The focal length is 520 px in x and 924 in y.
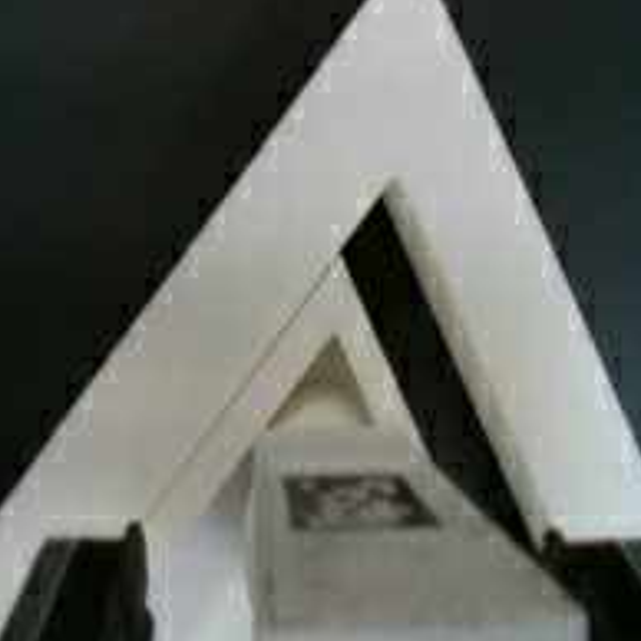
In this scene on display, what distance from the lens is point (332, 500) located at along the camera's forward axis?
0.245ft

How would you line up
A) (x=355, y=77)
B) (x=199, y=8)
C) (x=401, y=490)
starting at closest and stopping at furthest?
(x=401, y=490), (x=355, y=77), (x=199, y=8)

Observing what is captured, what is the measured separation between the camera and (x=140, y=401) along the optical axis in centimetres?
10.6

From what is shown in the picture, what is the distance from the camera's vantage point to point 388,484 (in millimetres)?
80

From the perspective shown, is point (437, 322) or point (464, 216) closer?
point (464, 216)

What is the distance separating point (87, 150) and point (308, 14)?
6.0 centimetres

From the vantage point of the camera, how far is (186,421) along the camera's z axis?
0.350 ft

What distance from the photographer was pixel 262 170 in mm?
105

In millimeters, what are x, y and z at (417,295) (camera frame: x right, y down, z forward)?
(25, -4, 135)

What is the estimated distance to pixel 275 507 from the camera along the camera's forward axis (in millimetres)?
72

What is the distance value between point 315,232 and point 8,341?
8.7cm

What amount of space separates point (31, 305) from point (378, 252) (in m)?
0.090

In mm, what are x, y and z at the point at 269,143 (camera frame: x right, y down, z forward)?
(-10, -20, 106)

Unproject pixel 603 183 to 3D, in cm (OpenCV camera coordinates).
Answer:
(7.2, -2.0, 13.5)

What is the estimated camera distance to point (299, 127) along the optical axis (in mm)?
105

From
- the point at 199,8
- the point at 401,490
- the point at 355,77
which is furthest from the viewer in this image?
the point at 199,8

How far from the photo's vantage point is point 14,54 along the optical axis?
133 mm

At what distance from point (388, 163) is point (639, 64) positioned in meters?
0.075

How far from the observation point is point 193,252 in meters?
0.106

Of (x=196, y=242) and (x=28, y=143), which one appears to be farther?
(x=28, y=143)

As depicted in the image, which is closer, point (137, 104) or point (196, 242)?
point (196, 242)

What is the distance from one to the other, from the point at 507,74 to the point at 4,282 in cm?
13.3

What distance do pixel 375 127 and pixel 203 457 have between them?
5.2cm
